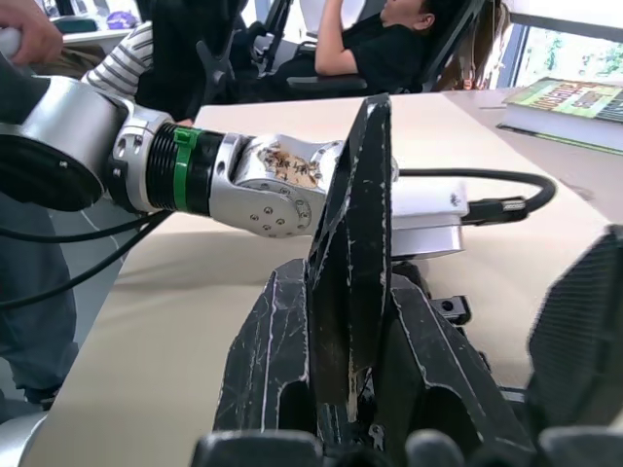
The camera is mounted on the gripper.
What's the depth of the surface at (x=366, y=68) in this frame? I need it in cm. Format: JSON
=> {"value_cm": 112.5}
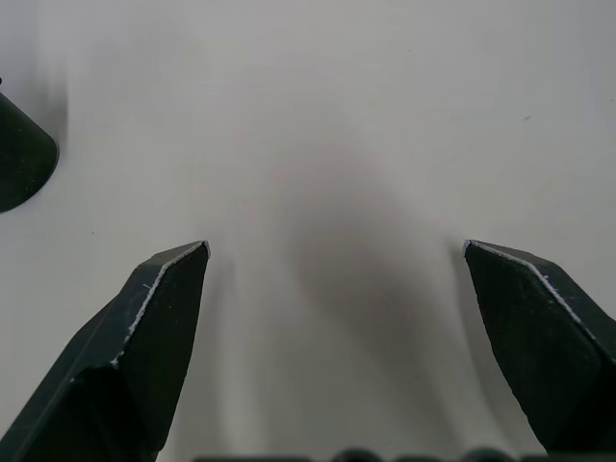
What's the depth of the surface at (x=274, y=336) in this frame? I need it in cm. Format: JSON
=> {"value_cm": 10.8}
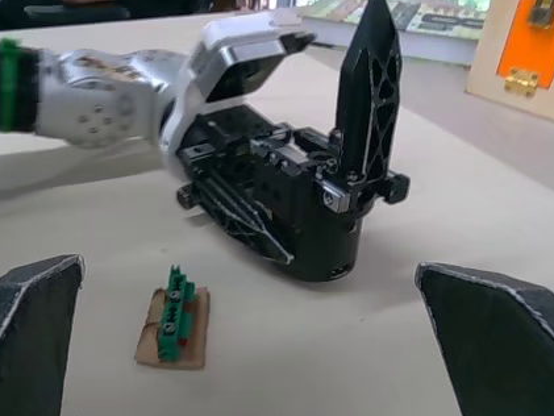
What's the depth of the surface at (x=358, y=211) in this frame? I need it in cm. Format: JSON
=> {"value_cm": 24.2}
